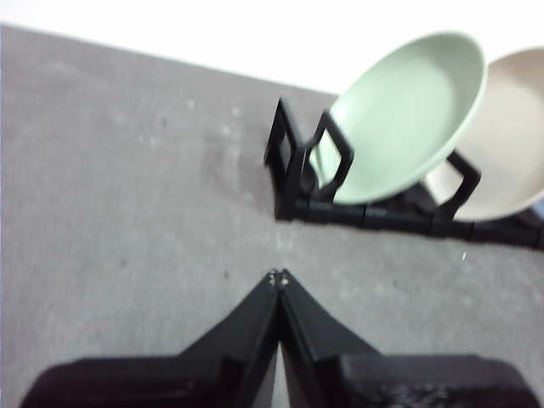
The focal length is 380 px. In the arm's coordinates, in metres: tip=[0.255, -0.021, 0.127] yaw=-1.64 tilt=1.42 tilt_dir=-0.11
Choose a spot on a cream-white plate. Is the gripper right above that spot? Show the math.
Cream-white plate: pixel (509, 144)
Spot straight below the gripper: below the picture
Error right in the picture ≈ 0.254 m
Error up in the picture ≈ 0.286 m
Picture right, in the arm's axes = (cos(yaw), sin(yaw)) = (cos(-1.64), sin(-1.64)) = (-0.069, -0.998)
Picture up, in the arm's axes = (-sin(yaw), cos(yaw)) = (0.998, -0.069)
Move = error right × picture right + error up × picture up = 0.254 × (-0.069, -0.998) + 0.286 × (0.998, -0.069) = (0.268, -0.273) m
Target = tip + move = (0.255, -0.021) + (0.268, -0.273) = (0.523, -0.294) m
Length of the move = √(0.268² + (-0.273)²) = 0.383 m
Lined up (within 0.02 m)? 0.383 ≥ 0.02, so no
